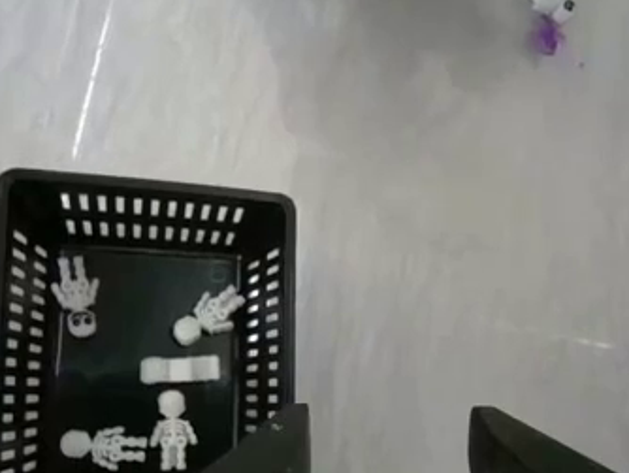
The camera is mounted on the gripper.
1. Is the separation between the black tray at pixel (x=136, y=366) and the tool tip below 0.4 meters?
yes
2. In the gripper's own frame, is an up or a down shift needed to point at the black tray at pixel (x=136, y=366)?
down
